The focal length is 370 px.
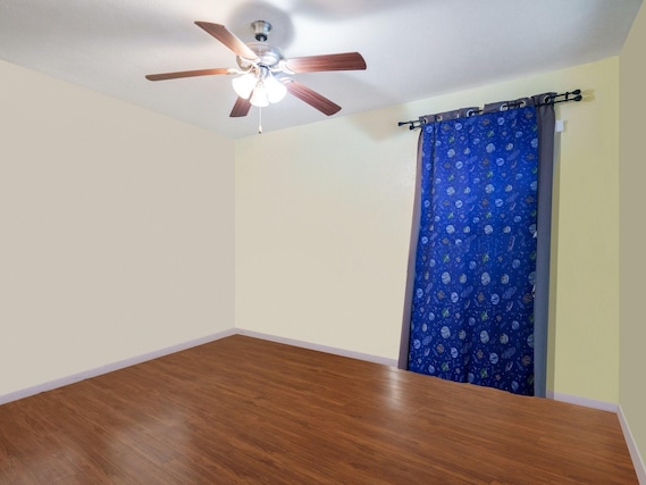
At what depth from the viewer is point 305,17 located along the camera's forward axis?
209 centimetres

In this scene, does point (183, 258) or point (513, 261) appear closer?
point (513, 261)

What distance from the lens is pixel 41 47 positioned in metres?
2.41

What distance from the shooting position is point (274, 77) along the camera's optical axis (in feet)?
7.62

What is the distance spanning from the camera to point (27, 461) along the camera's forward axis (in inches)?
77.8

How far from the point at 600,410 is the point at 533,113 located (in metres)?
2.18

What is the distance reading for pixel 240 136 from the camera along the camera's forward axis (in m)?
4.60

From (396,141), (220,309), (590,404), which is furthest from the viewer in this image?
(220,309)

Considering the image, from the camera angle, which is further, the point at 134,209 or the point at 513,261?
the point at 134,209

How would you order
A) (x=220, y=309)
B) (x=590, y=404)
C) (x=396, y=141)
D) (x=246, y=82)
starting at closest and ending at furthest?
(x=246, y=82) < (x=590, y=404) < (x=396, y=141) < (x=220, y=309)

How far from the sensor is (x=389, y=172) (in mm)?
3572

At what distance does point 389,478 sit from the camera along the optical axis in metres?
1.87

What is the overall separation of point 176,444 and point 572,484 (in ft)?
6.92

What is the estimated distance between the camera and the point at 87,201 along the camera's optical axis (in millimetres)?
3164

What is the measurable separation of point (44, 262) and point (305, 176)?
2.53 metres

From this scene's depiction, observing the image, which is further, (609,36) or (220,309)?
(220,309)

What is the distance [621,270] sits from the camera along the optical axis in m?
2.48

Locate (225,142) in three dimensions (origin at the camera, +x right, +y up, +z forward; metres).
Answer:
(-1.22, 1.25, 4.58)

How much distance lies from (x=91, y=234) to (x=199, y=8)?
2166 mm

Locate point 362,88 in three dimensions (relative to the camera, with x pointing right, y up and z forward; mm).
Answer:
(331, 1292, 3094)

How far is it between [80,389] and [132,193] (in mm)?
1749

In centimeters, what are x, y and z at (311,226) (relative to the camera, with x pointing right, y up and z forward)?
(-13, 18, 410)

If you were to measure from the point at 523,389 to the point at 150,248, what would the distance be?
11.6 ft
